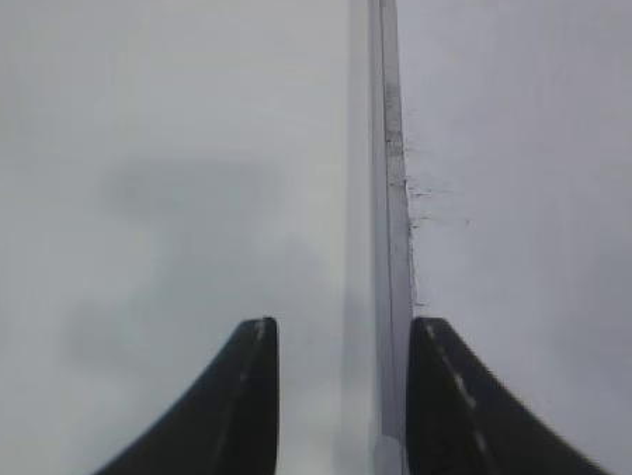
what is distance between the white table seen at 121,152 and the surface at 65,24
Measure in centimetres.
13 centimetres

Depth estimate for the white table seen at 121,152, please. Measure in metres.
0.40 metres

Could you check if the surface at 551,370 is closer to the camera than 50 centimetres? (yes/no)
yes

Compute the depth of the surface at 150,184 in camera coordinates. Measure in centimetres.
39 centimetres

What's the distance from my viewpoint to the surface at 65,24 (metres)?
0.47 metres

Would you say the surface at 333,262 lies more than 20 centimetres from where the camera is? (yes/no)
yes

